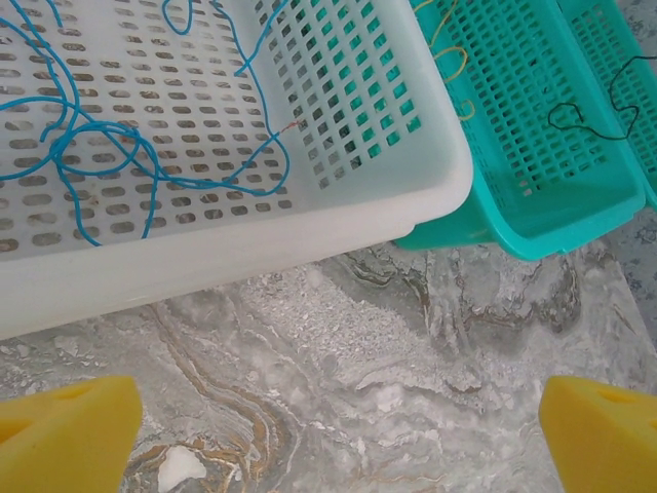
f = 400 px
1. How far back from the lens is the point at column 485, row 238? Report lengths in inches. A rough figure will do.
9 in
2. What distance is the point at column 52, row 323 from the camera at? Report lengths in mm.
92 mm
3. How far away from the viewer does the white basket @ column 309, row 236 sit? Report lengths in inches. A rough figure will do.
5 in
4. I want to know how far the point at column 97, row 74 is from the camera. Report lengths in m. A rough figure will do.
0.22 m
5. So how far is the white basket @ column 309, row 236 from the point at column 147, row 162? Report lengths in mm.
129 mm
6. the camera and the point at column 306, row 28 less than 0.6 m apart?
yes
